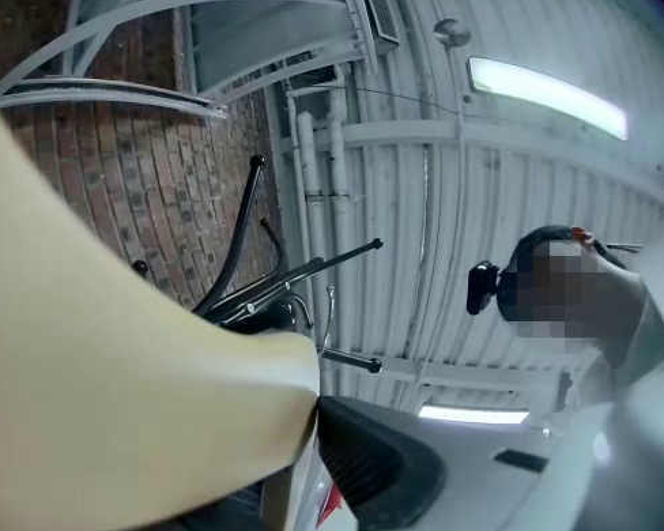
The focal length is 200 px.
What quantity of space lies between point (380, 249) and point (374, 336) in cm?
85.3

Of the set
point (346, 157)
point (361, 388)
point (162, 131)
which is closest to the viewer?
point (162, 131)

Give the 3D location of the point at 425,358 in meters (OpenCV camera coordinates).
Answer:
(0.817, 0.763, 1.605)

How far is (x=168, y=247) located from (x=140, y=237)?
0.340 ft

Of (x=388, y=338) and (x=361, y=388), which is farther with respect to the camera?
(x=361, y=388)

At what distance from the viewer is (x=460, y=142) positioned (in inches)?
42.71

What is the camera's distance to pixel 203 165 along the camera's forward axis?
0.708 meters

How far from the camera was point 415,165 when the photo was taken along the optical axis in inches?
55.15

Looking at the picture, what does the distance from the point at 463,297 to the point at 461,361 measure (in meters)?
0.698

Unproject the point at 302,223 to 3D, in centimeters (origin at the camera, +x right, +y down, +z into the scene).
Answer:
(-17.6, -25.9, 126.1)

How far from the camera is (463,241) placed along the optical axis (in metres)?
1.459

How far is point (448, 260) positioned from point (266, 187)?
1387mm

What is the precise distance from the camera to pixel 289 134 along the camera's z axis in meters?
1.334

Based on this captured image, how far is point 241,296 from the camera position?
0.858ft

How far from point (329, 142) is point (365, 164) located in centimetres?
44.3

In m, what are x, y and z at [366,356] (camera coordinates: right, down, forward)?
(0.375, 0.907, 1.972)

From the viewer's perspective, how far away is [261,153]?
1.116m

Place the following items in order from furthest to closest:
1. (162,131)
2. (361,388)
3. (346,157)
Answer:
1. (361,388)
2. (346,157)
3. (162,131)

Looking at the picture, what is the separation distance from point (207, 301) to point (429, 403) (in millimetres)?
2117

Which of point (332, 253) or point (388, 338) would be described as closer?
point (332, 253)

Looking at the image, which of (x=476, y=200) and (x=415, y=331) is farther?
(x=415, y=331)

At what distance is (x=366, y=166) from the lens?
1.468 metres

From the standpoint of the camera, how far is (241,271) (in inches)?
37.88
